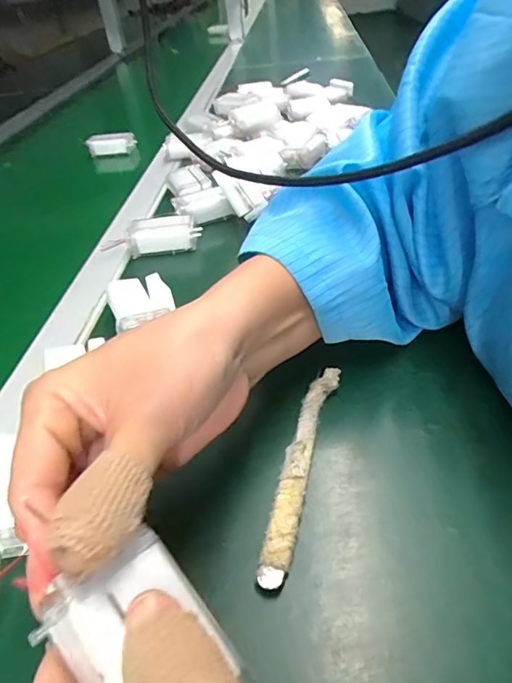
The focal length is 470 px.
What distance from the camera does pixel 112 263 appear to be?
0.408 metres

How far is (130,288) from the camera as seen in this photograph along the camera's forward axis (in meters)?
0.358

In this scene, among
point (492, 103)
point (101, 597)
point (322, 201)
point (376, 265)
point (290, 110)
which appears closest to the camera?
point (101, 597)

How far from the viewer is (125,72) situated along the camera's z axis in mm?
1193

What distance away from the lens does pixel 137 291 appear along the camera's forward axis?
1.185ft

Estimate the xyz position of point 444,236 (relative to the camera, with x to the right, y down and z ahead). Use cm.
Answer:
(10.0, -5.6, 24.7)

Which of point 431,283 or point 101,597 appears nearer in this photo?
point 101,597

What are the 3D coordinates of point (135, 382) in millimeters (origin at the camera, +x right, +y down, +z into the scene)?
(-43, 15, 166)

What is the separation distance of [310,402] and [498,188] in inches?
5.42

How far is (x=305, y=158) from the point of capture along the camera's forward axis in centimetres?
54.0

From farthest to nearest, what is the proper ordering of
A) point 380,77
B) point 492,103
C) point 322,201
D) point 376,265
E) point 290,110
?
point 380,77 → point 290,110 → point 322,201 → point 376,265 → point 492,103

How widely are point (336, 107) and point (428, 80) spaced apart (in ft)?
1.390

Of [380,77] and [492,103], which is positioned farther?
[380,77]

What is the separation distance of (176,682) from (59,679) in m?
0.043

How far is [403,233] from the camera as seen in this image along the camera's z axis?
0.855 feet

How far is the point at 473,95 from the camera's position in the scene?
0.196 metres

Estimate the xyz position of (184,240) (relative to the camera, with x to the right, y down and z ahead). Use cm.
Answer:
(-6.3, -8.9, 41.2)

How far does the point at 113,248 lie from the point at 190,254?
6.7 cm

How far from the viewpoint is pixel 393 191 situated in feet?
0.824

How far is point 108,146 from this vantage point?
2.187 feet

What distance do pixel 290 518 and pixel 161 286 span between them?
213 millimetres

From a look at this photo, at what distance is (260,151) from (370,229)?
354 millimetres
